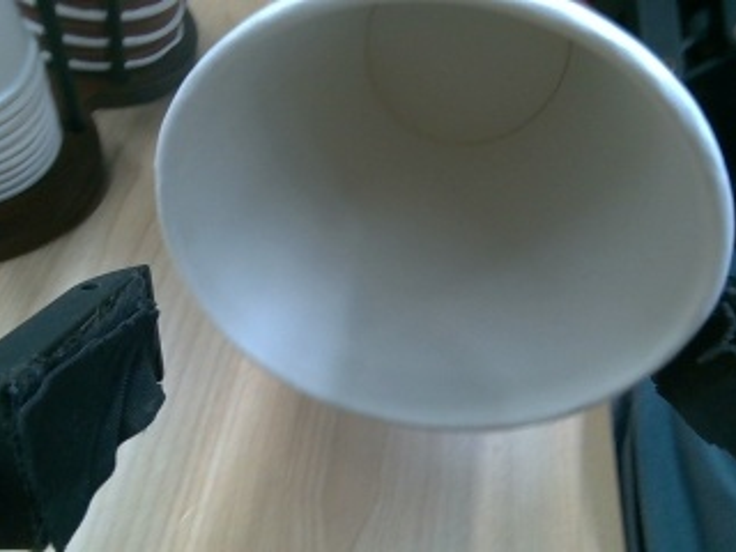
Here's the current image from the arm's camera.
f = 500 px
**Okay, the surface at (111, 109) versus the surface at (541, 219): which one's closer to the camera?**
the surface at (541, 219)

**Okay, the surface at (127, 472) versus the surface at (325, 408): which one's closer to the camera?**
the surface at (127, 472)

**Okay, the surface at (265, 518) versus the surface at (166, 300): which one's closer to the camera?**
the surface at (265, 518)

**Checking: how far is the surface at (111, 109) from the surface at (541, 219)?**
approximately 22.6 cm

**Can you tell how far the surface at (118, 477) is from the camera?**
approximately 17.1 cm

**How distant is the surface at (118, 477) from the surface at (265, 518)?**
approximately 5.4 cm

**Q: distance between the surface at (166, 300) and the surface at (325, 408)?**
approximately 8.1 cm

